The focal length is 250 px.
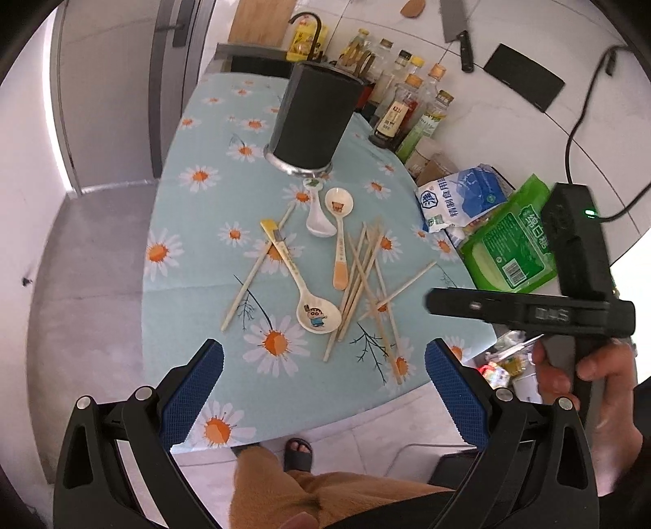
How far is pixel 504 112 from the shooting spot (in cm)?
31.9

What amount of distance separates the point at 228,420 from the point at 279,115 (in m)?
0.383

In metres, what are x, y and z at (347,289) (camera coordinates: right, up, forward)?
(0.022, -0.019, 0.281)

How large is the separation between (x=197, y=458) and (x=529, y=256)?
3.968ft

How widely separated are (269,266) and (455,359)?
0.214 meters

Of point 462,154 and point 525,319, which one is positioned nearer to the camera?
point 525,319

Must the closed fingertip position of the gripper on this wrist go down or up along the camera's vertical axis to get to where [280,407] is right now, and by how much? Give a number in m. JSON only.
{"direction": "down", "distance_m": 0.082}

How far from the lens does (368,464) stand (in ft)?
3.032

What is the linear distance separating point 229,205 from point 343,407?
26.2cm

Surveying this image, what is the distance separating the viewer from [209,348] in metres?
0.097

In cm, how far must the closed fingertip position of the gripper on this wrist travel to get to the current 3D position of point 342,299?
14.3

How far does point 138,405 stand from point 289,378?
0.165m

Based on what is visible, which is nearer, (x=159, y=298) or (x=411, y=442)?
(x=159, y=298)

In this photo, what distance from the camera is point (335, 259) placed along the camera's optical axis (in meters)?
0.302

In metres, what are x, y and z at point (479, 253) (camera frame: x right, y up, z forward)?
(0.267, 0.033, 0.381)

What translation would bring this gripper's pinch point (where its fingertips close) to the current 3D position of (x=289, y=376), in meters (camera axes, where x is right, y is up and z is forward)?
(-0.033, -0.059, 0.081)

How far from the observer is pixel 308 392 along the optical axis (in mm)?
209

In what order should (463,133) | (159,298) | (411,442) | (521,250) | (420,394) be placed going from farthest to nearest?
(420,394) → (411,442) → (463,133) → (521,250) → (159,298)

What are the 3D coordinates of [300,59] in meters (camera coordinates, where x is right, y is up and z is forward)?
(-0.123, 0.992, 0.856)

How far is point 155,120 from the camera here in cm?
93.7

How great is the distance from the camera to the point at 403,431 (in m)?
1.066

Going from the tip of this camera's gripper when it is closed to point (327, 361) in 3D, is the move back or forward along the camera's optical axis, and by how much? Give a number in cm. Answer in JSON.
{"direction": "forward", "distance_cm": 10.0}

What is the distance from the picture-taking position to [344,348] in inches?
9.63

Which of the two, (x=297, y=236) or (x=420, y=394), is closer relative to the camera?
(x=297, y=236)

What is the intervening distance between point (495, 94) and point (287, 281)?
1.739 feet

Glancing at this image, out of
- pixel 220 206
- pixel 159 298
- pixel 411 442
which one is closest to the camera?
pixel 159 298

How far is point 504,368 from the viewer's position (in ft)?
4.474
